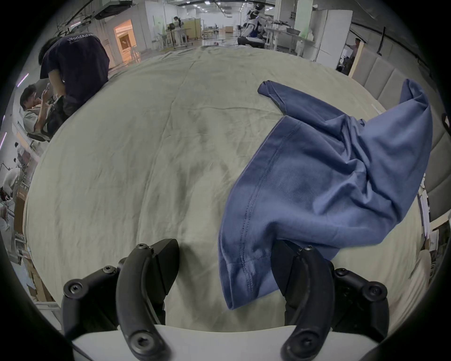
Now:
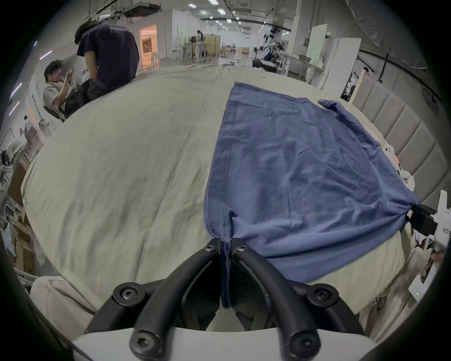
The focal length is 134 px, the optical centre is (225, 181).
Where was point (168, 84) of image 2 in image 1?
[136, 84]
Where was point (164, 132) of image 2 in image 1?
[121, 171]
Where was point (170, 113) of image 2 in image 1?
[129, 133]
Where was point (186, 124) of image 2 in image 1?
[147, 152]
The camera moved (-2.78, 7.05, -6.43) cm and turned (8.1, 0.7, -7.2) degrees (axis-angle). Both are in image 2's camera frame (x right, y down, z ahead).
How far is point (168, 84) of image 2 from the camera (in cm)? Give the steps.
Same point in image 1: (136, 84)
Lens distortion: too large to triangulate
Depth ≈ 36.7 cm
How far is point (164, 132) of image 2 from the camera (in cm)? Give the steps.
Same point in image 1: (121, 171)
Lens distortion: too large to triangulate
Depth ≈ 19.7 cm
